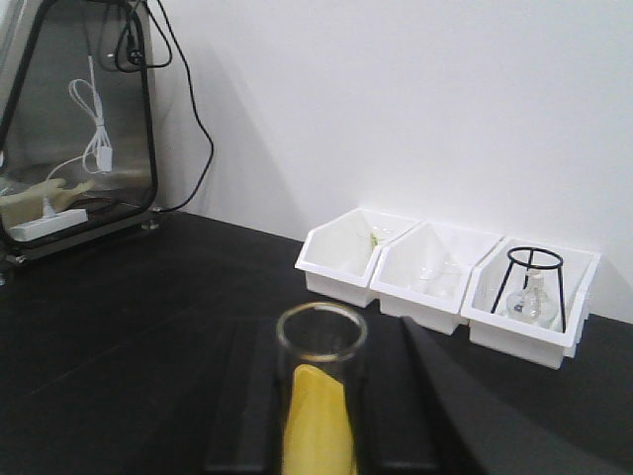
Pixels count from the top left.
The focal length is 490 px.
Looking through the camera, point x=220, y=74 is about 1177 mm away.
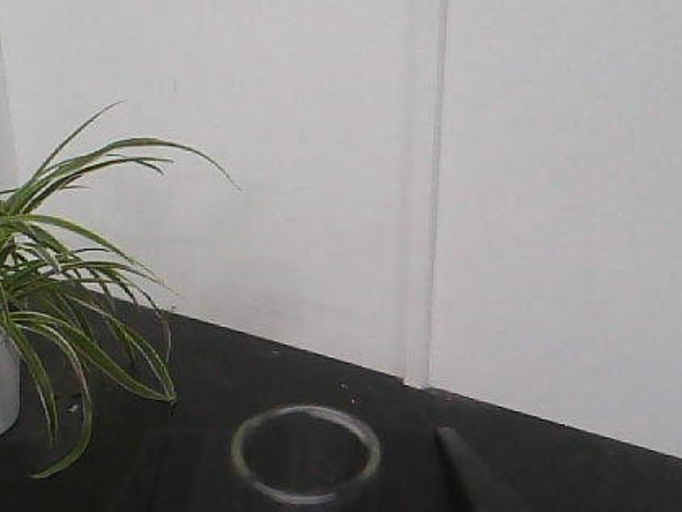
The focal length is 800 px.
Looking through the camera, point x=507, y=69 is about 806 mm away.
